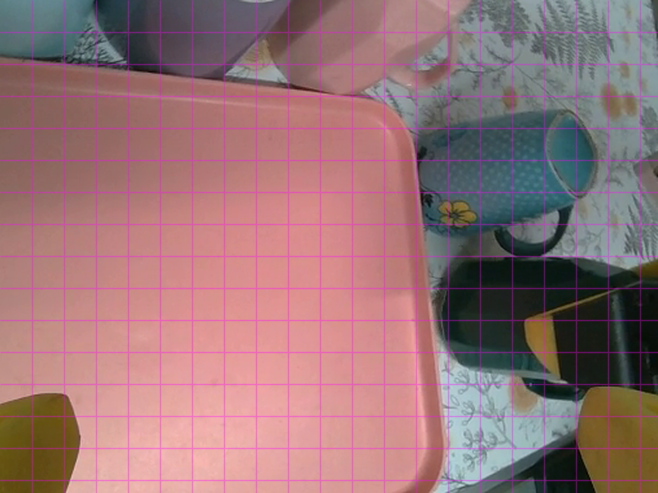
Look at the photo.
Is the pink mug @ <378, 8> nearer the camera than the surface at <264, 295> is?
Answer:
yep
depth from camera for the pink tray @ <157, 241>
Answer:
about 10.2 inches
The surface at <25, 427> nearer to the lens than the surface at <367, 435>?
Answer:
yep
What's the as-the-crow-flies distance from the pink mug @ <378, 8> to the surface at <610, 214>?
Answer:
about 15.4 inches
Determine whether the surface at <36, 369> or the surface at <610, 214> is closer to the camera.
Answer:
the surface at <36, 369>
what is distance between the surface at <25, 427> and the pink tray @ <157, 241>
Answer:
about 7.4 inches
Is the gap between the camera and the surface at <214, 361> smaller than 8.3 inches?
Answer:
nope
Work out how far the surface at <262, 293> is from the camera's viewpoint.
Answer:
about 11.5 inches
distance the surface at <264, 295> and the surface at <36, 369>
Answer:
about 4.7 inches
